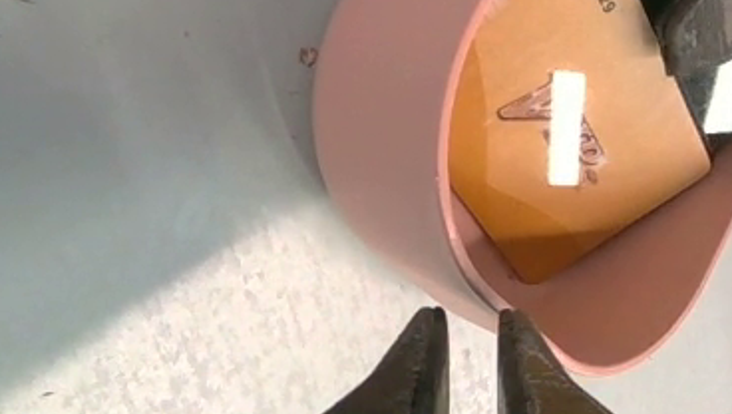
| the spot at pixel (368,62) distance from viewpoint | 15 cm |
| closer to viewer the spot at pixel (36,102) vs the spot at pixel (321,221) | the spot at pixel (36,102) |
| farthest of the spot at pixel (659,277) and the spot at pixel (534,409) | the spot at pixel (659,277) |
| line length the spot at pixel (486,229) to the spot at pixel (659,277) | 4 cm |
